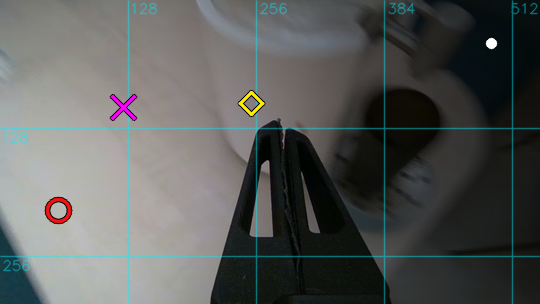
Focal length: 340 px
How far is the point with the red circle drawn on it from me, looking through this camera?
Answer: 43.8 centimetres
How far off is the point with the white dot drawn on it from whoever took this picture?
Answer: 105.3 centimetres
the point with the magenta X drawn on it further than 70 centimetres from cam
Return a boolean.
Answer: false
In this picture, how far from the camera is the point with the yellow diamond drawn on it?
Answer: 34.4 centimetres
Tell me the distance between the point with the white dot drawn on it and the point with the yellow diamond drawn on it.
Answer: 102.1 centimetres
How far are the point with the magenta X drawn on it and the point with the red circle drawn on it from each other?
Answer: 18.1 centimetres
